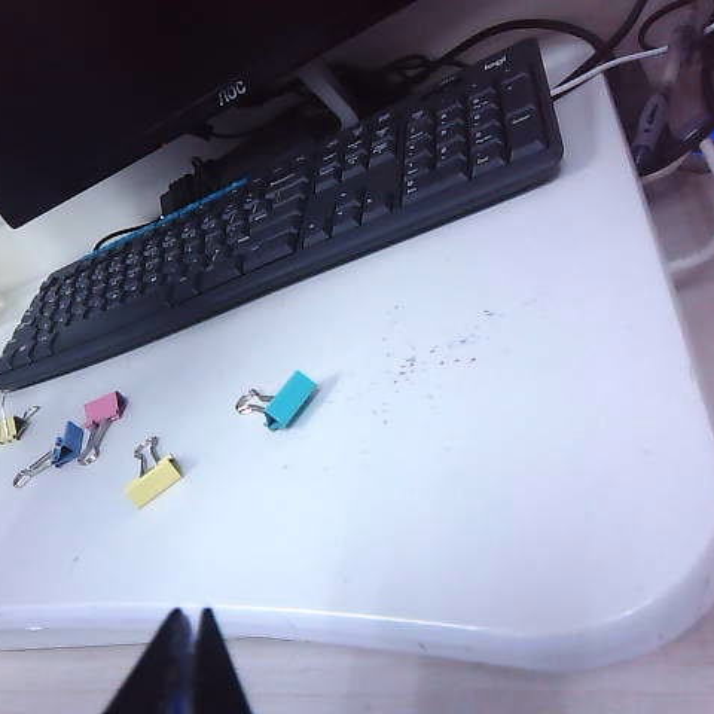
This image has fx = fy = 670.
[request] I'm aiming for the blue clip at pixel (283, 408): left or right from here?
[reply] Right.
[request] Along the gripper's axis, how far is the keyboard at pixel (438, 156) ahead of the jaws? (in cm)
[reply] 31.5 centimetres.
[request] sideways move needed to align with the keyboard? (in cm)
[reply] 10.0 centimetres right.
[request] Report the depth value at the blue clip at pixel (283, 408). (in cm)
[reply] 29.5 centimetres.
[request] How far are you from the yellow clip at pixel (153, 479)? Measure from the fingertips. (in cm)
[reply] 22.7 centimetres.
